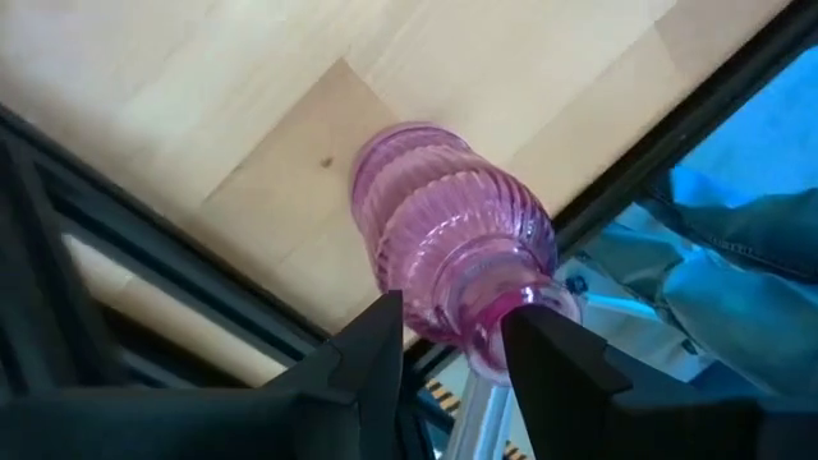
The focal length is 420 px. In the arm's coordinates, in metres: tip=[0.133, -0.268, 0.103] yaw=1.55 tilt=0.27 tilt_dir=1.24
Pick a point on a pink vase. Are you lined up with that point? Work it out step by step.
Pink vase: at (453, 222)
Going straight down, the gripper lands at: (428, 268)
Gap right in the picture ≈ 0.010 m
Gap up in the picture ≈ 0.011 m
Picture right, in the arm's axes = (cos(yaw), sin(yaw)) = (cos(1.55), sin(1.55)) = (0.021, 1.000)
Picture up, in the arm's axes = (-sin(yaw), cos(yaw)) = (-1.000, 0.021)
Move = gap right × picture right + gap up × picture up = 0.010 × (0.021, 1.000) + 0.011 × (-1.000, 0.021) = (-0.011, 0.010) m
Goal = tip + move = (0.133, -0.268) + (-0.011, 0.010) = (0.122, -0.258) m
Length of the move = √((-0.011)² + 0.010²) = 0.015 m
Lined up (within 0.02 m)? 0.015 < 0.02, so yes
